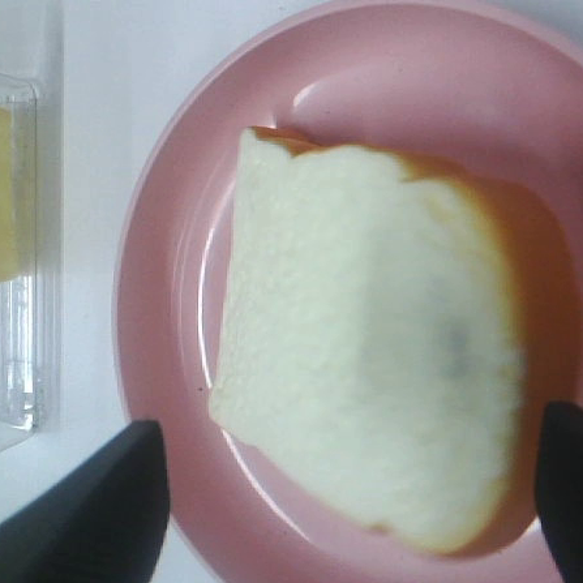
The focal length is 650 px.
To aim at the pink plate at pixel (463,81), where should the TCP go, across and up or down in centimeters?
3.8 cm right; 6.1 cm up
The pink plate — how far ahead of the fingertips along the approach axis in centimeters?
9.8 cm
